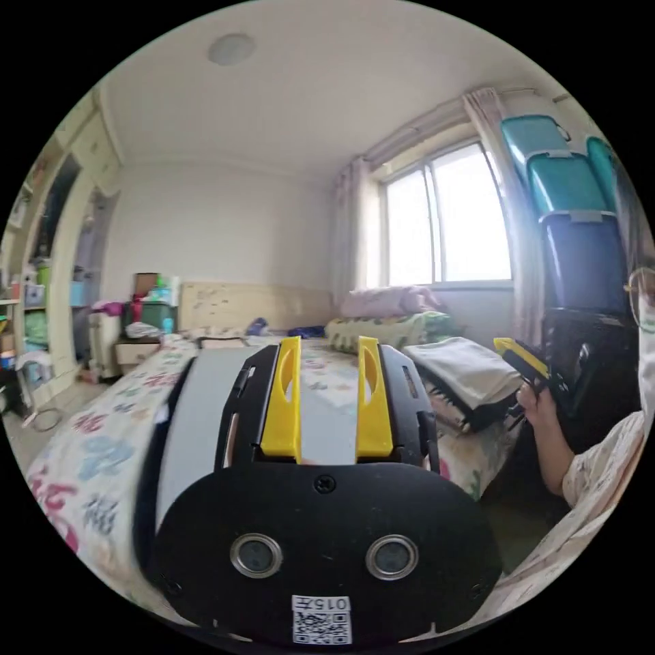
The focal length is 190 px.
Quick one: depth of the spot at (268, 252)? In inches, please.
103.1in.
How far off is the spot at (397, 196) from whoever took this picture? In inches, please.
85.7in.
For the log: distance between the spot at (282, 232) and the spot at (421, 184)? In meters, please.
2.109m.
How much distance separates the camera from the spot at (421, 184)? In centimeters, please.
179.5cm.
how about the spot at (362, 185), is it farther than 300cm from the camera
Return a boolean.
False
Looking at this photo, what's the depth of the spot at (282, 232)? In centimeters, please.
267.8cm.
